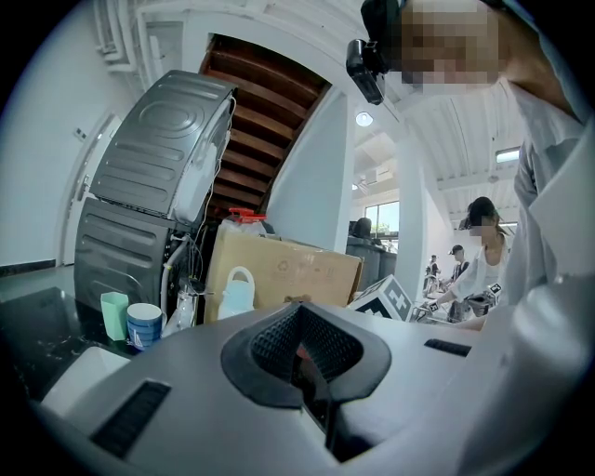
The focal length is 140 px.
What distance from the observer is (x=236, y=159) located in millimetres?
1593

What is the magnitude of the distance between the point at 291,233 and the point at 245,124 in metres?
1.34

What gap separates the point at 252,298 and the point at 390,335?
0.29 meters

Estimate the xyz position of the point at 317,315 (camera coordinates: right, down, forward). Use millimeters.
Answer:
(12, 54, 85)

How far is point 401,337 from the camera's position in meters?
0.05

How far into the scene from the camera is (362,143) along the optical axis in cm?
196.1

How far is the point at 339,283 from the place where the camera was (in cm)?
50.5

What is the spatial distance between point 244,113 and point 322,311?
6.108 ft

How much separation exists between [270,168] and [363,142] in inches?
61.81

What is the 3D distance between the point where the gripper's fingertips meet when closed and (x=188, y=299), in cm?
27.8

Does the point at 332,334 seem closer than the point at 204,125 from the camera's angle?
Yes

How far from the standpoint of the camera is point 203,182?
631 millimetres

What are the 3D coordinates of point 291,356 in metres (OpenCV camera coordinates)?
(-0.005, 0.091, 0.085)

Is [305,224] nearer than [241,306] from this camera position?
No

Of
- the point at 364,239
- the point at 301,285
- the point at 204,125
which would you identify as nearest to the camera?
the point at 301,285

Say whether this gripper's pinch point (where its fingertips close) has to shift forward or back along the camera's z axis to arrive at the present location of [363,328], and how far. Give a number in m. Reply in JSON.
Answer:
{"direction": "back", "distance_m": 0.044}

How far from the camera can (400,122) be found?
3.599 feet

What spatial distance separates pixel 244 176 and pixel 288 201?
84.7cm

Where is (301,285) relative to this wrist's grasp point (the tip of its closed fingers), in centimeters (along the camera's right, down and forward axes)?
(0.1, 10.6, 31.1)

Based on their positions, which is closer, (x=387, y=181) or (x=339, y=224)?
(x=339, y=224)

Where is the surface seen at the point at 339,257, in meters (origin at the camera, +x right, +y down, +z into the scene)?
(0.147, 0.084, 0.489)

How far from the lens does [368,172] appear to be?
101.14 inches

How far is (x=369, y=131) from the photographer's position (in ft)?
5.65

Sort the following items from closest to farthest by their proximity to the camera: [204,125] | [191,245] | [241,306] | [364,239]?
1. [241,306]
2. [204,125]
3. [191,245]
4. [364,239]

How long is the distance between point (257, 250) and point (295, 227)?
3.077 ft

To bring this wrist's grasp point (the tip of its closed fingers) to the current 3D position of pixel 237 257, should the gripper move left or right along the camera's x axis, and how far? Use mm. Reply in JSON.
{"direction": "left", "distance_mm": 161}

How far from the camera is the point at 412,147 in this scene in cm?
117.6
